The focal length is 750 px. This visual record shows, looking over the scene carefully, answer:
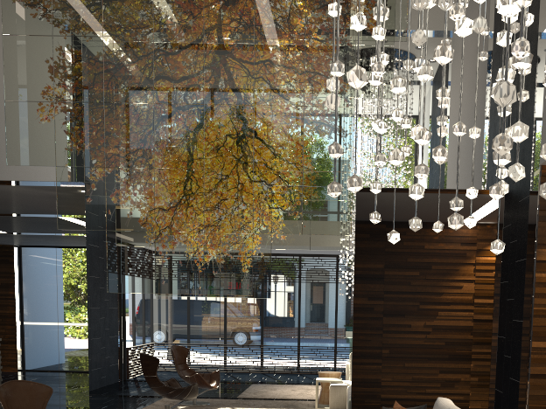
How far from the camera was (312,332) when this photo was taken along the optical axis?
25.9 feet

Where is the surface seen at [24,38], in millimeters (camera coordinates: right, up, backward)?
(-2205, 1404, -7557)

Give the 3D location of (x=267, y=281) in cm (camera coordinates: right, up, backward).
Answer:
(-6, -79, -800)

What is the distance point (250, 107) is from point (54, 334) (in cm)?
1179

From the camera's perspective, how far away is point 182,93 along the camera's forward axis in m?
7.37

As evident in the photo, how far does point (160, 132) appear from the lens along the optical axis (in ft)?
24.1

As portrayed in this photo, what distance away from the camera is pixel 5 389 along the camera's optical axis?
6.00 metres

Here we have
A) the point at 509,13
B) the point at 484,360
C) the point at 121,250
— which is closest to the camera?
the point at 509,13

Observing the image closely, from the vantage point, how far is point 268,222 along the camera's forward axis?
715 cm

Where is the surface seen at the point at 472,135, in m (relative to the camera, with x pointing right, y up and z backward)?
(0.61, 0.21, -2.43)

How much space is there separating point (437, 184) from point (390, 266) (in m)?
3.00

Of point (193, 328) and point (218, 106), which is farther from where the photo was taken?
point (193, 328)

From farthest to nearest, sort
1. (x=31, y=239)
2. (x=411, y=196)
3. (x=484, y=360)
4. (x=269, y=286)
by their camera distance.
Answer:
(x=31, y=239)
(x=484, y=360)
(x=269, y=286)
(x=411, y=196)

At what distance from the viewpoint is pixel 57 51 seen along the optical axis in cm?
752

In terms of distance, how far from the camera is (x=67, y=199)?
7.34 m

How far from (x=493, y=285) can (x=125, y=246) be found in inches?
223

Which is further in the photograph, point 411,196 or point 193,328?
point 193,328

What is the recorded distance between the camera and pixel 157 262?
719 cm

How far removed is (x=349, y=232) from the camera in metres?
7.07

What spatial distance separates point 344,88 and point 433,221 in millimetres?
4062

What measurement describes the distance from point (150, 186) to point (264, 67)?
1480mm

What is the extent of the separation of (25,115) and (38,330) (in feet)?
36.2

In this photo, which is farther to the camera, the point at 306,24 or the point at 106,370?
the point at 106,370
